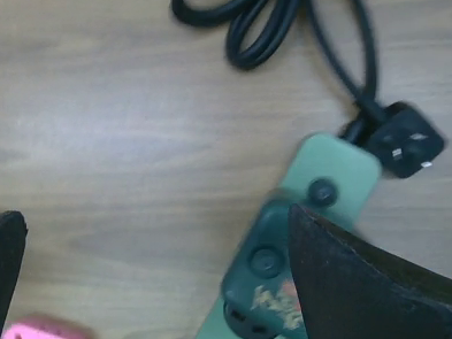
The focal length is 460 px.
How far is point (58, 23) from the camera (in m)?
0.323
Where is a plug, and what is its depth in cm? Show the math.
Location: (406, 143)
Edges: (384, 122), (428, 166)
Apparent span = √((428 - 384)² + (166 - 122)²) = 62 px
Actual span ≈ 3.4 cm
Depth = focal length × actual span / apparent span = 460 × 3.4 / 62 = 25.2 cm
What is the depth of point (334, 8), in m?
0.277
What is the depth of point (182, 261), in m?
0.305
